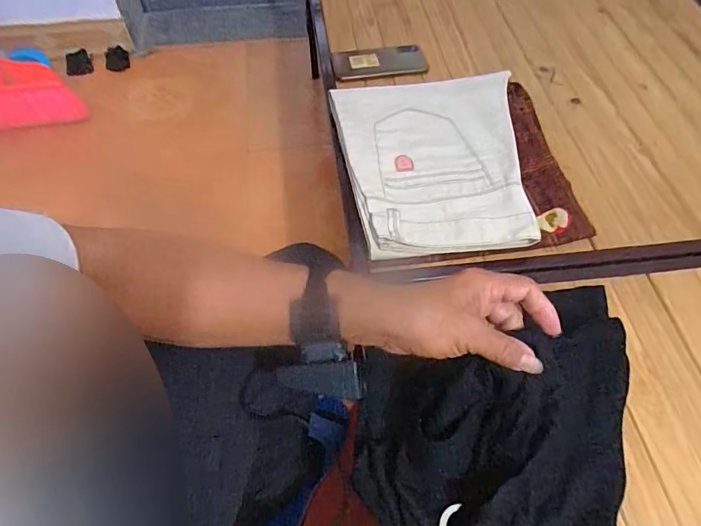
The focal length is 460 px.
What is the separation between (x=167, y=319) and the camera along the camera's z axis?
0.339 meters

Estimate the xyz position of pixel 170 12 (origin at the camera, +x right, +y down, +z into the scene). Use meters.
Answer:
(-0.561, -0.778, 1.421)

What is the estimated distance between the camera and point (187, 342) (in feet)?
1.184

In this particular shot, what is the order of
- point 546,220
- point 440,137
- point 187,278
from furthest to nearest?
point 440,137 > point 546,220 > point 187,278

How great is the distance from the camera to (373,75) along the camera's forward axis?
0.774 meters

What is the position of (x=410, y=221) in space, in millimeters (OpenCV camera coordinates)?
(77, -54, 590)

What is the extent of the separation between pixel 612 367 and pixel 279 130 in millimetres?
992

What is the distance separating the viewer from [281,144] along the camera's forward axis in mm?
1217

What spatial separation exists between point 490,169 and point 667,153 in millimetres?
276

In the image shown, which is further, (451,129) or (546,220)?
(451,129)

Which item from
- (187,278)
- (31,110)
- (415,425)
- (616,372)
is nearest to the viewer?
(187,278)

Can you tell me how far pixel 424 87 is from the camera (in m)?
0.752

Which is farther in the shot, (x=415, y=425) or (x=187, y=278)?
(x=415, y=425)

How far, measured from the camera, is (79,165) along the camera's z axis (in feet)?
4.196

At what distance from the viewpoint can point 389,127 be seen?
68.9cm

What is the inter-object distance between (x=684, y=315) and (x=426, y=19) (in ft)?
2.477

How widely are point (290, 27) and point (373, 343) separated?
134.9 centimetres

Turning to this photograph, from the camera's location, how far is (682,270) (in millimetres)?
580

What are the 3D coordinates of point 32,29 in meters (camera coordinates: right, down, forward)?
(-0.838, -0.614, 1.202)

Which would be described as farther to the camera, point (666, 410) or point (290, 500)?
point (290, 500)

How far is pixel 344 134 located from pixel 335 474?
20.68 inches

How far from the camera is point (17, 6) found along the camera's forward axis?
1.190 meters

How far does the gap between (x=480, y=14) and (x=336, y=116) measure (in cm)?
50.9
